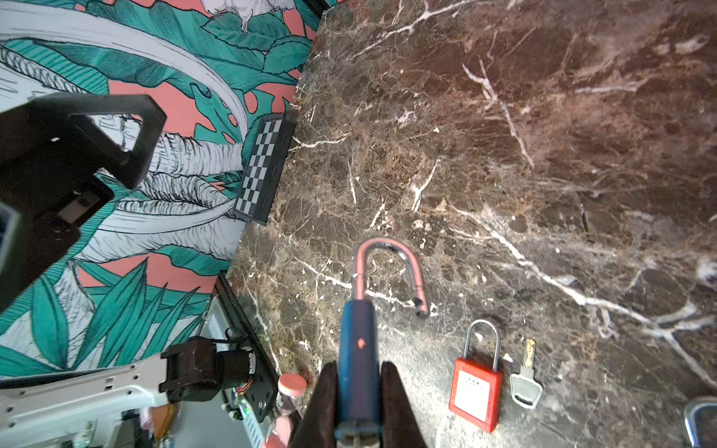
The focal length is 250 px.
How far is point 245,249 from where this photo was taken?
2.125 feet

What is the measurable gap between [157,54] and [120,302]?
529mm

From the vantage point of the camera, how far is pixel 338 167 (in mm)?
464

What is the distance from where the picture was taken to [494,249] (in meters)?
0.261

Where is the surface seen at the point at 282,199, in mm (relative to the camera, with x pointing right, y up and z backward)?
(-169, 71, -577)

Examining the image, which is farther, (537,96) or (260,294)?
(260,294)

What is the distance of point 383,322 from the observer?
1.084ft

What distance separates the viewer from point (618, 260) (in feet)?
0.653

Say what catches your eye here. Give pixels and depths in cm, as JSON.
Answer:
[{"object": "blue padlock", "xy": [358, 349], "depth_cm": 7.8}]

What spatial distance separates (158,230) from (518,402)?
0.738m

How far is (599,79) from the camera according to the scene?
23.2cm

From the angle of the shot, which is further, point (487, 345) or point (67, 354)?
point (67, 354)

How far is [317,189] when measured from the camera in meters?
0.493

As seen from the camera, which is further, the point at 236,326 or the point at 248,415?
the point at 236,326

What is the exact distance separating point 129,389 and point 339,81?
0.605 m

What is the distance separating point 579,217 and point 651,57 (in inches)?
5.36

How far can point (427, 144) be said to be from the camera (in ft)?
1.127

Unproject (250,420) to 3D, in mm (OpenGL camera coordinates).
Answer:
(-197, -329, -471)
